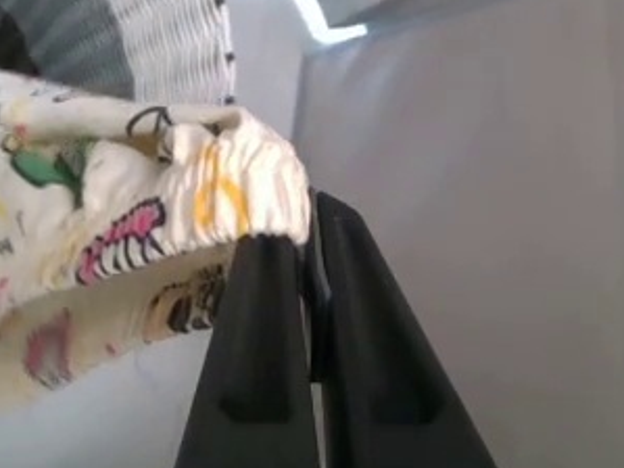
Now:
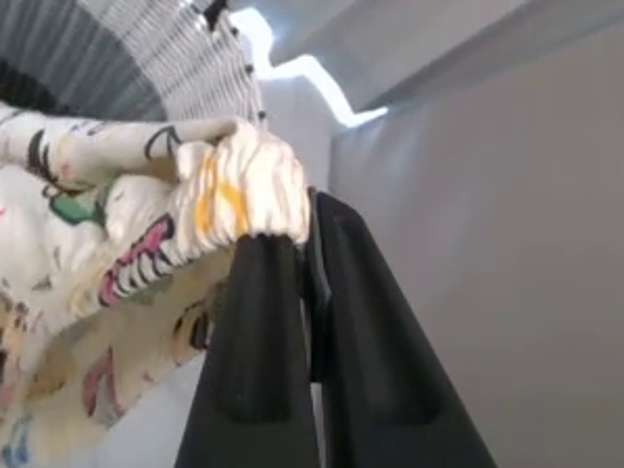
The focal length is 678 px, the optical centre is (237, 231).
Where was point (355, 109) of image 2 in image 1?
[331, 24]
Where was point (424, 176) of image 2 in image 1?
[397, 109]
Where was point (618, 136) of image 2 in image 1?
[605, 89]
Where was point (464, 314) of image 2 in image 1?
[423, 261]
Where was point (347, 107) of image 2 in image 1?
[322, 21]
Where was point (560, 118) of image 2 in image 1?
[546, 61]
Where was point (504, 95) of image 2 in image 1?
[490, 28]
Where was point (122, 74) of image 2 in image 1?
out of view
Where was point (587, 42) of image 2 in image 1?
out of view
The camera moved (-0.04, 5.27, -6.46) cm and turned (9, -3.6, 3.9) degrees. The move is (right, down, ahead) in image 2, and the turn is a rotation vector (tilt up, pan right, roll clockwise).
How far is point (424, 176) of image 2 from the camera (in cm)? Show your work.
Match in image 1: (397, 109)
Lens distortion: small
Corrected for the turn = (397, 109) rotated by (-9, 3.6, -3.9) degrees = (434, 204)
Disparity in y = 204 - 176 = 28 px
Pixels from centre = 204 - 231 = -27 px
Depth = (focal length * move down - pixels from centre * move ahead) / disparity = (678 * 5.27 - (-27) * (-6.46)) / 28 = (3573.06 - 174.42) / 28 = 3398.64 / 28 = 121.4 cm
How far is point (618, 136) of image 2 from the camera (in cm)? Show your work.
Match in image 1: (605, 89)
Lens distortion: too large to triangulate
Estimated depth ~ 100.1 cm
